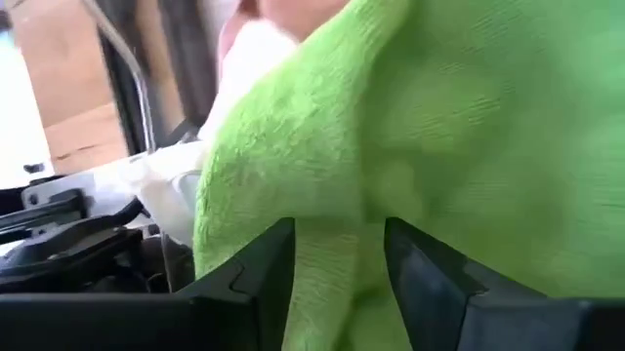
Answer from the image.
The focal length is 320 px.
how far do the fingers have to go forward to get to the lime green towel near (439, 146)
A) 3.8 centimeters B) 1.7 centimeters C) 18.2 centimeters D) 8.3 centimeters
B
In this picture, the lime green towel near (439, 146) is left of the gripper or right?
A) left B) right
B
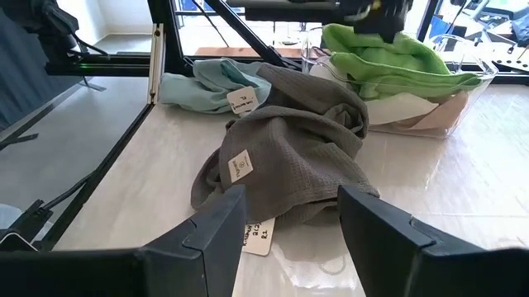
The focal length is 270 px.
how far do the fingers have to go forward to get to the grey towel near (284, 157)
A) 7.5 centimeters B) 15.0 centimeters C) 3.8 centimeters D) 29.9 centimeters
B
